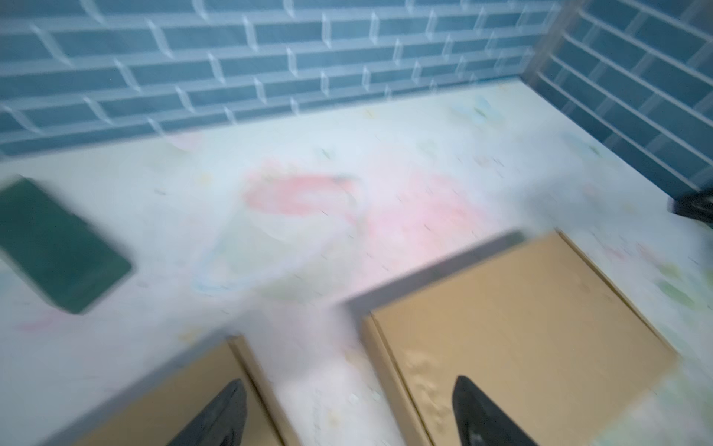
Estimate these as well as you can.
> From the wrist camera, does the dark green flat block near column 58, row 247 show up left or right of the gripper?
The dark green flat block near column 58, row 247? left.
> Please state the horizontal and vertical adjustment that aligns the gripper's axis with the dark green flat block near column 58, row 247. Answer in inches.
It's 12.1 inches to the left and 1.4 inches down in the gripper's frame.
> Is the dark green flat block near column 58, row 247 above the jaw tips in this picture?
Yes.
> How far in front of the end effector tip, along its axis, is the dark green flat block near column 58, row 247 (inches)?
7.1 inches in the pointing direction.
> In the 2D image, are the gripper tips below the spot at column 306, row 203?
Yes.
